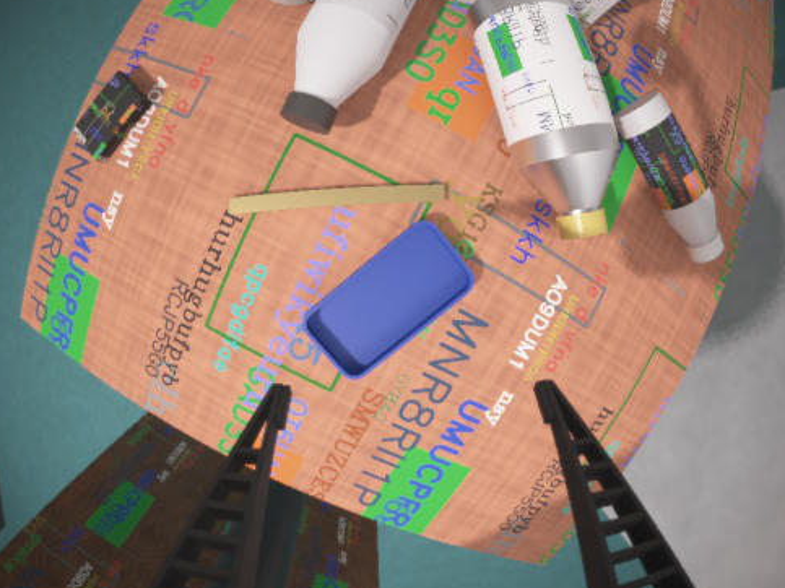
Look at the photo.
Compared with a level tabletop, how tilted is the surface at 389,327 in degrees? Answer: 0
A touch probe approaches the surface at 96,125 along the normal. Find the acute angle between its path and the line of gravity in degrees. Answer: 0
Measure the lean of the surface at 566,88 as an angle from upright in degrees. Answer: 77
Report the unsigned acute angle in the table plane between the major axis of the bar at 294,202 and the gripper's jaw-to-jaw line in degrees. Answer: 2
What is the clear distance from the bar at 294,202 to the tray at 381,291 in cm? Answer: 1.2
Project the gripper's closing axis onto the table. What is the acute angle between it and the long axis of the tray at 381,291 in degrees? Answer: 39
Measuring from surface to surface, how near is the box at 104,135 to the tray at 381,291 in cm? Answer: 18.1
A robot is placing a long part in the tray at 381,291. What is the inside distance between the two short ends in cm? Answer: 9.6
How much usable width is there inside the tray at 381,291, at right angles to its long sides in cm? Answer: 4.8
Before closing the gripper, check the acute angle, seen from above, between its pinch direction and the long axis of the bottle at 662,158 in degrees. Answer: 53
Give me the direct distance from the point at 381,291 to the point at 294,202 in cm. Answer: 7.5
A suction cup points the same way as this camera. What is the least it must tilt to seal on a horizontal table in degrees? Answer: 10
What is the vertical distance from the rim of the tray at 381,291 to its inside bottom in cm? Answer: 1.0
